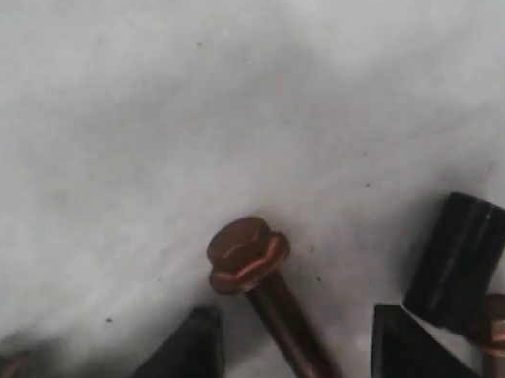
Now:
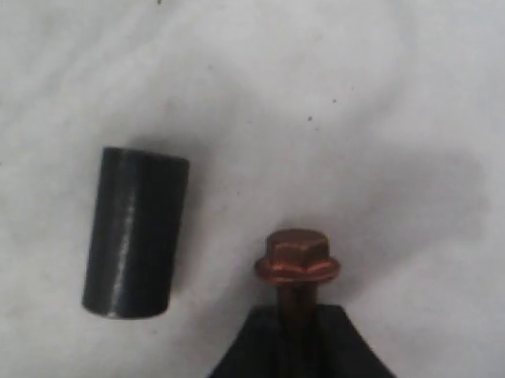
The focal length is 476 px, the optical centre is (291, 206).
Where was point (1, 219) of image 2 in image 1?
[348, 226]
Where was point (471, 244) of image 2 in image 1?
out of view
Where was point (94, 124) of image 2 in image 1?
[441, 163]
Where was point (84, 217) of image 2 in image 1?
[405, 237]
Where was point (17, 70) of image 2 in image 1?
[409, 107]
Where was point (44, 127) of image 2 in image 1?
[408, 158]
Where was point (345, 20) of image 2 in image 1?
out of view
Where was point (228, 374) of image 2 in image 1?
on the gripper
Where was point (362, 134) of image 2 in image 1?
out of view
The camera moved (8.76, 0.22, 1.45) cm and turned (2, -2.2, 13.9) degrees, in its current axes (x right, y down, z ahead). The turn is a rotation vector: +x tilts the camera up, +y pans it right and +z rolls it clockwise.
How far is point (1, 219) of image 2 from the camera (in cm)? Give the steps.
Same point in image 1: (348, 226)
Lens distortion: small
Corrected for the turn = (348, 226) rotated by (-2, 2.2, -13.9) degrees = (372, 226)
Disparity in x = 372 − 1 = 371 px
Pixels from centre = 372 − 291 = 81 px
Depth = (focal length × move right − pixels from centre × move ahead) ÷ disparity = (476 × 8.76 − 81 × 1.45) ÷ 371 = (4169.76 − 117.45) ÷ 371 = 4052.31 ÷ 371 = 10.9 cm
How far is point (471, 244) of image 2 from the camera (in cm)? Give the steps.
Same point in image 1: out of view, so can't triangulate
Depth by eye ≈ 15.1 cm
